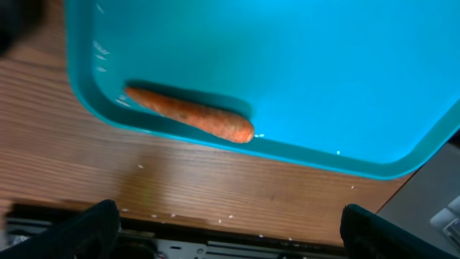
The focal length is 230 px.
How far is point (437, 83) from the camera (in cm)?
25.2
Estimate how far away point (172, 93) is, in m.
0.226
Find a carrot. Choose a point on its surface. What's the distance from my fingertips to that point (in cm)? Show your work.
Where the fingertips would meet: at (228, 212), depth ≈ 9.5 cm
Carrot: at (223, 123), depth ≈ 22.3 cm
Forward = object depth − fingertip depth = 22.3 − 9.5 = 12.8 cm
Right of the fingertips ≈ -0.6 cm
Down from the fingertips ≈ -4.0 cm
Straight-line distance = √(forward² + right² + down²) = √(12.8² + (-0.6)² + (-4.0)²) = 13.4 cm
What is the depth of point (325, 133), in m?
0.274
